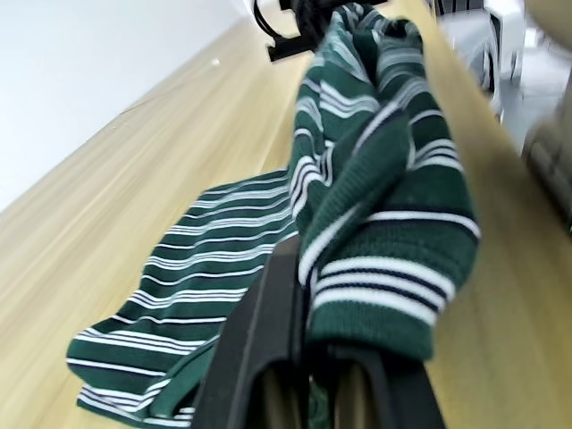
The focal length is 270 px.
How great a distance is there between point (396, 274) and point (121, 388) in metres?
0.20

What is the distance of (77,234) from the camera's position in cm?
36.7

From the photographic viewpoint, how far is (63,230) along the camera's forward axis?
0.39 metres

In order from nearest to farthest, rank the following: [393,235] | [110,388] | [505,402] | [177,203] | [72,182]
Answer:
[393,235] < [505,402] < [110,388] < [177,203] < [72,182]

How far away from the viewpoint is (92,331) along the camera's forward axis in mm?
205

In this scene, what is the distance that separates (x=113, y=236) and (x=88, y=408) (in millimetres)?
208

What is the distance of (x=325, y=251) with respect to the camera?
6.0 cm

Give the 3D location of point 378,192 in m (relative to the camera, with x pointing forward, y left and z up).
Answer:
(0.060, -0.019, 0.008)

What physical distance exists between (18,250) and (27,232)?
0.159ft

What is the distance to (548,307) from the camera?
13.7 cm

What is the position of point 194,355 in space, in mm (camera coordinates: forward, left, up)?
(166, 60, -77)

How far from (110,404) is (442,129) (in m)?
0.23

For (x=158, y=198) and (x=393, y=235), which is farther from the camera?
(x=158, y=198)

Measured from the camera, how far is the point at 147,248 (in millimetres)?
287

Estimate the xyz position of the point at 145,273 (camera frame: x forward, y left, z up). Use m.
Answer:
(0.235, 0.128, -0.038)

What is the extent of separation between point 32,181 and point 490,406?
81.9cm

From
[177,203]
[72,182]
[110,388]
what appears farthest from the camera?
[72,182]

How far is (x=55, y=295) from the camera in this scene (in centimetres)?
28.9

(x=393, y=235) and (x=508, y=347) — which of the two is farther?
(x=508, y=347)

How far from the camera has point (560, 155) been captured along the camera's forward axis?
0.17 meters

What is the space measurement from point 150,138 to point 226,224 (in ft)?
1.29

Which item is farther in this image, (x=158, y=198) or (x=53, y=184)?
(x=53, y=184)

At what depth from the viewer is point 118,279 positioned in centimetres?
27.0
